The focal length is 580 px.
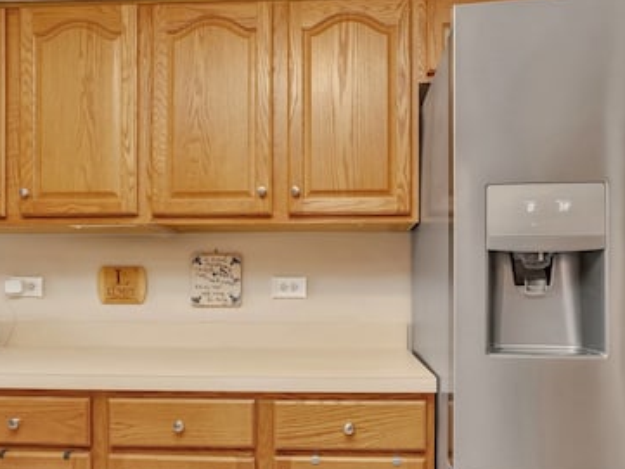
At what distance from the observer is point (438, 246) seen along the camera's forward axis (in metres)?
1.48

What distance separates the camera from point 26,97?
6.47ft

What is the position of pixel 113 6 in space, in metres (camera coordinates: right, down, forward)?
(-0.65, -0.74, 1.98)

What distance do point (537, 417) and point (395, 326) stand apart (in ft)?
3.09

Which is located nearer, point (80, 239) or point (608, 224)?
point (608, 224)

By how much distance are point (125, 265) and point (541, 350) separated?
5.13 feet

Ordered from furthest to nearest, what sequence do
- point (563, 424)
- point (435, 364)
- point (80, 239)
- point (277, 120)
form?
point (80, 239) → point (277, 120) → point (435, 364) → point (563, 424)

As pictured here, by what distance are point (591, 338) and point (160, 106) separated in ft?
4.75

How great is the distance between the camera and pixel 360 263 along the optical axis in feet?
7.10

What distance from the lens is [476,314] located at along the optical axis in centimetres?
125

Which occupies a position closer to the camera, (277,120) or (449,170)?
(449,170)

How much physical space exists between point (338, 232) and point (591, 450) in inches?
47.1

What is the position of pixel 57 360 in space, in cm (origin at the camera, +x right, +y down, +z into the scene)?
(-80, 40, 181)

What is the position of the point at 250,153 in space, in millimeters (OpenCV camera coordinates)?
(-199, -257, 1899)

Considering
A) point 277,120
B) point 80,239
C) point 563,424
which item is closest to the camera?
point 563,424

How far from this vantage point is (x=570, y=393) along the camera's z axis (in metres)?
1.18

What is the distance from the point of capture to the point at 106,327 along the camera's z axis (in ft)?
7.21

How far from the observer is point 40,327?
2.22m

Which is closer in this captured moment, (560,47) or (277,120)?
(560,47)

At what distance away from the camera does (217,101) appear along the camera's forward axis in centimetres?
192

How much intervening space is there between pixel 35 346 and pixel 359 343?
122 centimetres

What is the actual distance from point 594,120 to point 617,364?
510 millimetres

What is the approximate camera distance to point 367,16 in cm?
190
